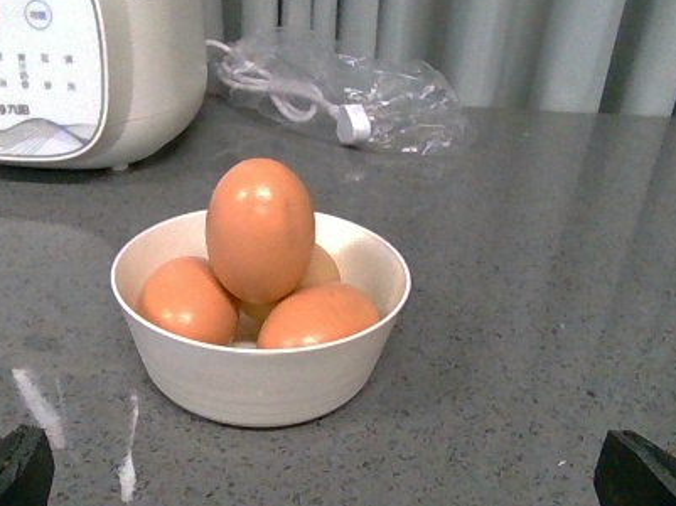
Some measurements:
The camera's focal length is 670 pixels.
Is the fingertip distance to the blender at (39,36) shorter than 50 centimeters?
Yes.
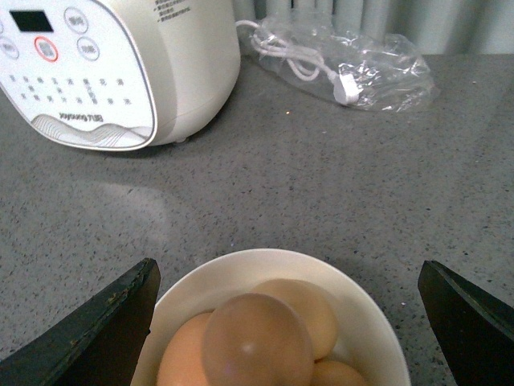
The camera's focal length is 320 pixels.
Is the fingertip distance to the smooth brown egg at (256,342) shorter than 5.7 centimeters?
Yes.
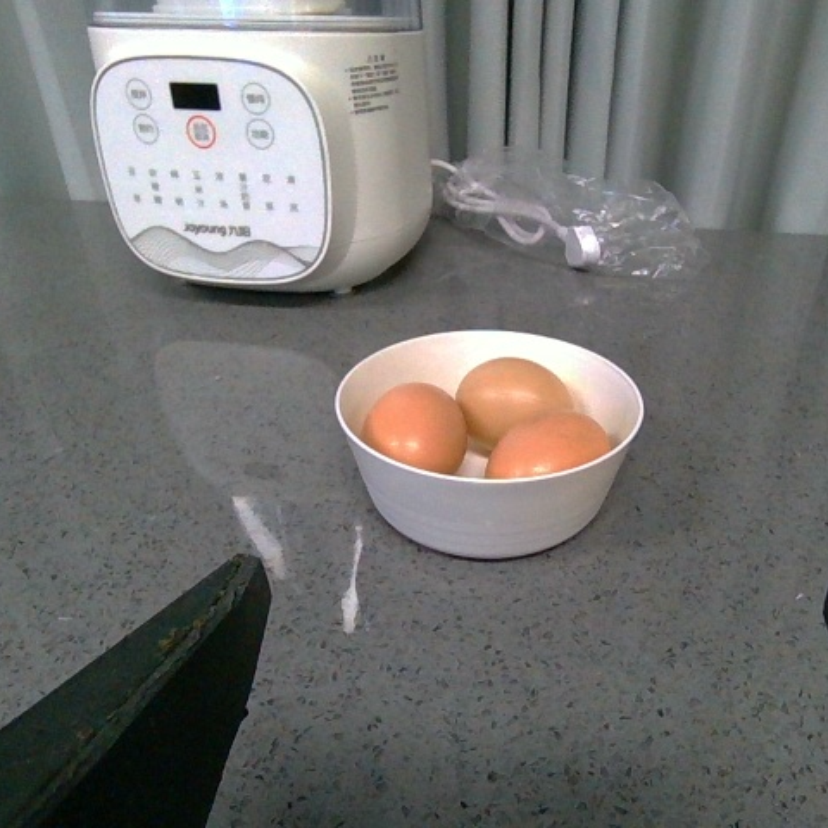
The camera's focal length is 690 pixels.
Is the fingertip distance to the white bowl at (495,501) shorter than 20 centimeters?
Yes.
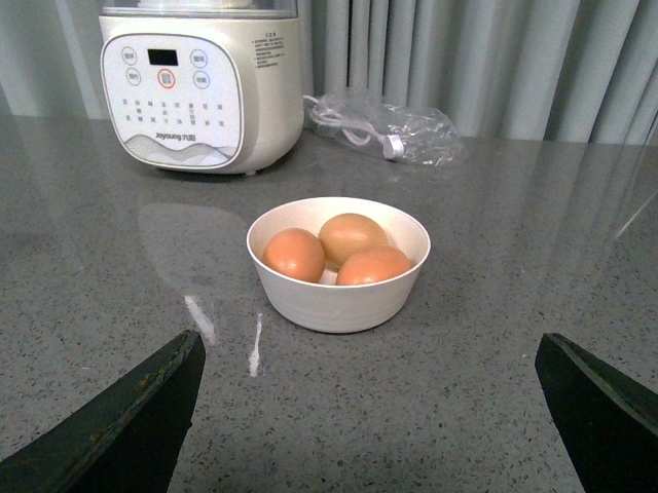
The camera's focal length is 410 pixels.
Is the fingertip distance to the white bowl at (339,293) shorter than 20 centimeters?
Yes.
